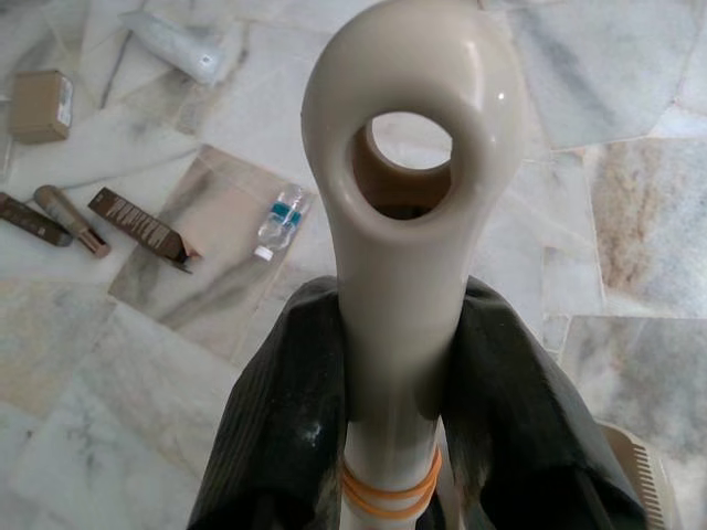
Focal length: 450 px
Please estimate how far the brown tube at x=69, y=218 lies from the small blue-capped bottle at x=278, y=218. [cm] Looks like 36.9 cm.
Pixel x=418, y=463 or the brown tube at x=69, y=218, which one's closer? Pixel x=418, y=463 sits closer.
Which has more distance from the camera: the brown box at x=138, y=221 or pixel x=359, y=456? I'd go with the brown box at x=138, y=221.
